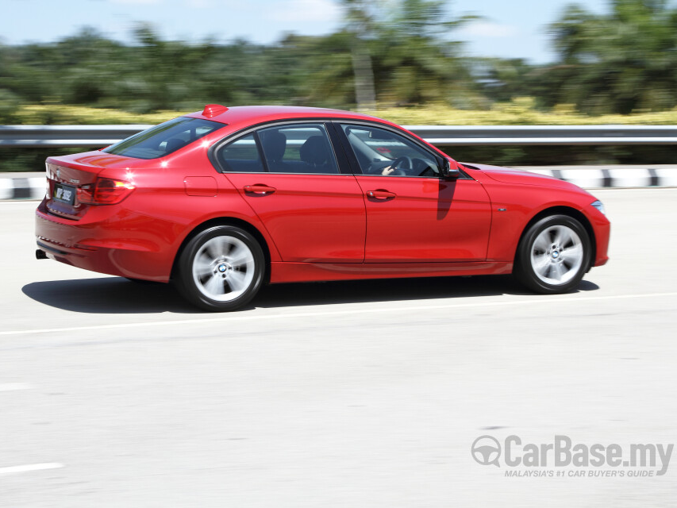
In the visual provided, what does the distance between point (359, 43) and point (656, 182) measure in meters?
8.13

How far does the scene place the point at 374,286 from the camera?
8.11 m

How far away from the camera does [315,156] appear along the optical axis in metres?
7.12

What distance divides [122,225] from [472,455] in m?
3.18

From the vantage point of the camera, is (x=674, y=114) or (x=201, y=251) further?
(x=674, y=114)

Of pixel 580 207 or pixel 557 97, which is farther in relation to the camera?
pixel 557 97

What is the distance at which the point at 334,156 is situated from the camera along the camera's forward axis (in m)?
7.16

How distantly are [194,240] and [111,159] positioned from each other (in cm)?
85

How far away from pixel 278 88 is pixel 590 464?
1865cm

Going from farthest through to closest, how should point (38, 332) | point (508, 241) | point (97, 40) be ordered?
point (97, 40) > point (508, 241) > point (38, 332)

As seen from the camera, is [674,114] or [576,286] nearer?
[576,286]

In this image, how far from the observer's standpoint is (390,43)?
71.6ft

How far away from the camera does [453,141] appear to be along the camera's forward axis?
16.1m

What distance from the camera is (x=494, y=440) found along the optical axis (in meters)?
4.48

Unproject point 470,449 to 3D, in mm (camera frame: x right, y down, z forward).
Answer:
(598, 887, 4370)

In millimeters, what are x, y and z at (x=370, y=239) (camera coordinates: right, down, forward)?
(236, -109, 7154)

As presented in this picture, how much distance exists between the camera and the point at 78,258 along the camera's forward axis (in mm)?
6611

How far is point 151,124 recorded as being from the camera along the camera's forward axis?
53.1 ft

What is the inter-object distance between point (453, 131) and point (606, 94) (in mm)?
8714

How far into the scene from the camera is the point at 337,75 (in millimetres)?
22095

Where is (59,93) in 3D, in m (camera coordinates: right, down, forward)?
(-5.44, -3.14, 18.88)

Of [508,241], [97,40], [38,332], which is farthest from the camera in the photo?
[97,40]

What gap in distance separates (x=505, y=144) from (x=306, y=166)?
10227 millimetres
